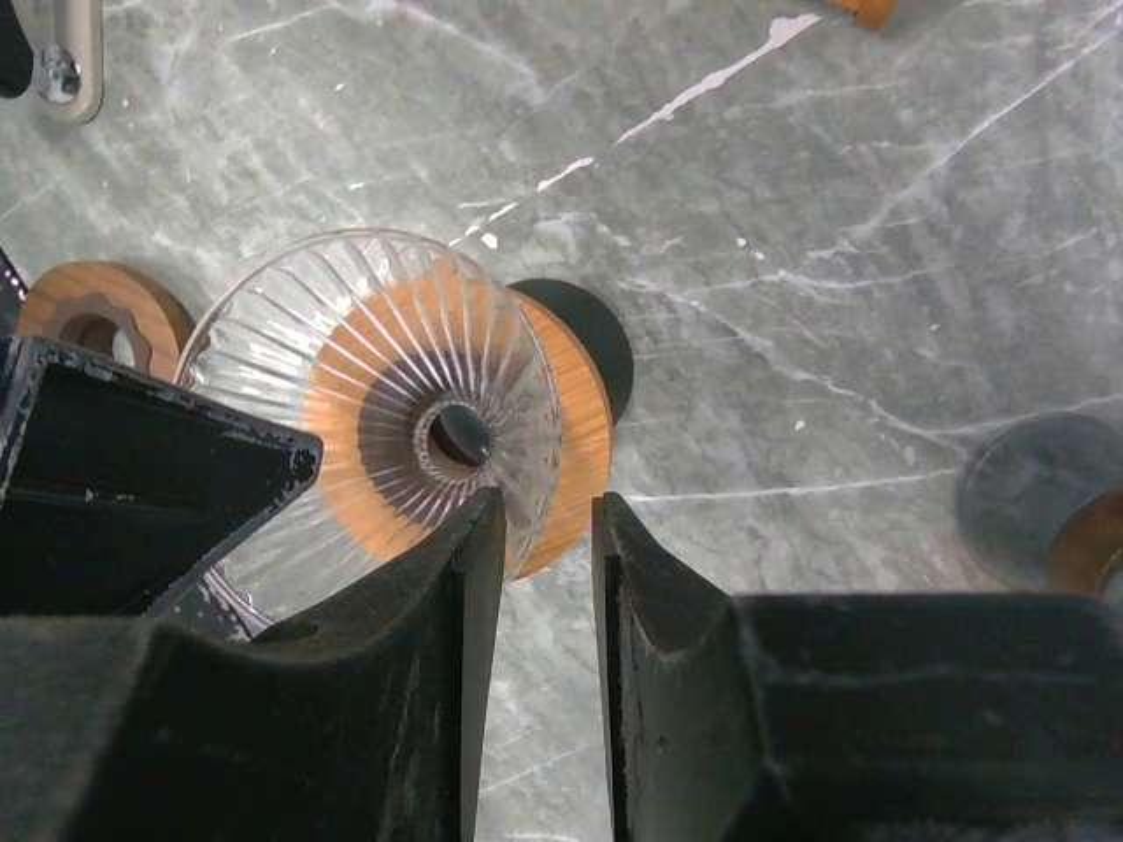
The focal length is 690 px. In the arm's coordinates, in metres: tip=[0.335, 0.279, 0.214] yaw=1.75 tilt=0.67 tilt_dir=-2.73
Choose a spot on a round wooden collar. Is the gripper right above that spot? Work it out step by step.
Round wooden collar: pixel (88, 299)
Where the gripper would land: (600, 427)
Offset right in the picture ≈ -0.289 m
Offset up in the picture ≈ 0.028 m
Picture right, in the arm's axes = (cos(yaw), sin(yaw)) = (cos(1.75), sin(1.75)) = (-0.178, 0.984)
Picture up, in the arm's axes = (-sin(yaw), cos(yaw)) = (-0.984, -0.178)
Move = offset right * picture right + offset up * picture up = -0.289 * (-0.178, 0.984) + 0.028 * (-0.984, -0.178) = (0.024, -0.289) m
Goal = tip + move = (0.335, 0.279) + (0.024, -0.289) = (0.359, -0.010) m
Length of the move = sqrt(0.024^2 + (-0.289)^2) = 0.290 m
Lined up (within 0.02 m)? 0.290 >= 0.02, so no
